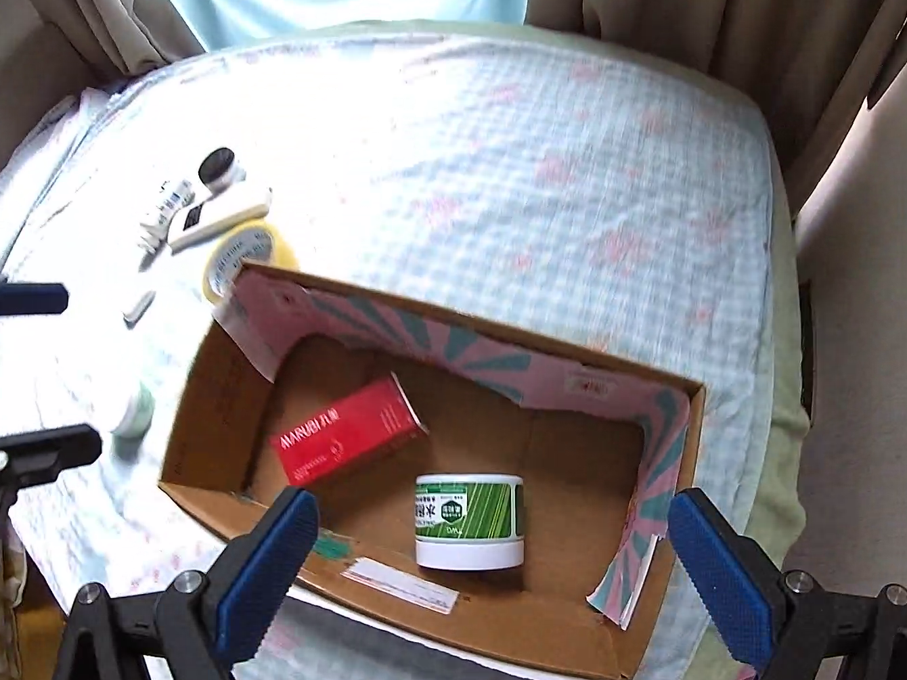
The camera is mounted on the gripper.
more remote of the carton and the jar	the carton
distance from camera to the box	19.8 centimetres
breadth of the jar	6.6 centimetres
